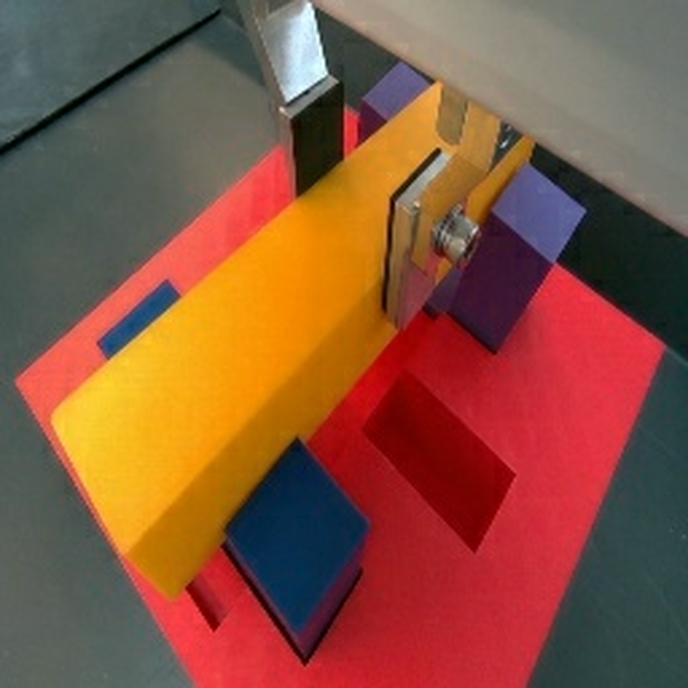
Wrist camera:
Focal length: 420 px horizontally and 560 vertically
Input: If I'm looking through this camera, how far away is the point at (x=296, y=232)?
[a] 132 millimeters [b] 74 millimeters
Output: a
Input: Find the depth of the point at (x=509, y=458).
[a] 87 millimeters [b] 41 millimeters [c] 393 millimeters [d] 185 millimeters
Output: d
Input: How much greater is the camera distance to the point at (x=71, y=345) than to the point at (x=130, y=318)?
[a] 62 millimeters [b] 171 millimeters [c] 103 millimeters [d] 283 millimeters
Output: a
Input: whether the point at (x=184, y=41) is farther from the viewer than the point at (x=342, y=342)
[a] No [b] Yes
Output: b
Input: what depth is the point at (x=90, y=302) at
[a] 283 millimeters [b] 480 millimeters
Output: a
